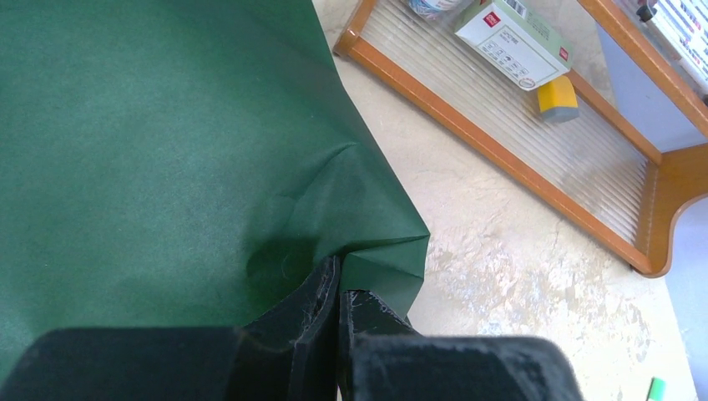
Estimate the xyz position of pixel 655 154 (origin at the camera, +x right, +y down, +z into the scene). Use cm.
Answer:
(43.8, -7.4, 52.4)

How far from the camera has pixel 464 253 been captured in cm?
36.1

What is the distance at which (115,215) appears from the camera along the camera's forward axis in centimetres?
18.1

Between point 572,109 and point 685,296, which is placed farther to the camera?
point 685,296

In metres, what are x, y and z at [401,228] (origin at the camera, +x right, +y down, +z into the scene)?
(0.019, 0.011, 0.165)

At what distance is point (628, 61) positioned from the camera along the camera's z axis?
1.701 feet

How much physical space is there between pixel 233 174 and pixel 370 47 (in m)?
0.204

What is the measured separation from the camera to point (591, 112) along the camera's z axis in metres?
0.485

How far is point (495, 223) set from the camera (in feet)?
1.268

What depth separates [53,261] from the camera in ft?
0.597

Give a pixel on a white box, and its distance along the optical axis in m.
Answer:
[513,42], 0.356 m

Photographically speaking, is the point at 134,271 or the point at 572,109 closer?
the point at 134,271

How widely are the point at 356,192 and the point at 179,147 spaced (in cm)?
9.3

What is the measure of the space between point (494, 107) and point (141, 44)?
34.4cm

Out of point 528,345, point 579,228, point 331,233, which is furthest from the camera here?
point 579,228

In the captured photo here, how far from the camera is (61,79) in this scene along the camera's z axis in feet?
0.569

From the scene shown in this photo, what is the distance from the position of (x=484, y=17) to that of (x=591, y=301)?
35.5 cm

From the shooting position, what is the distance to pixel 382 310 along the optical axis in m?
0.090
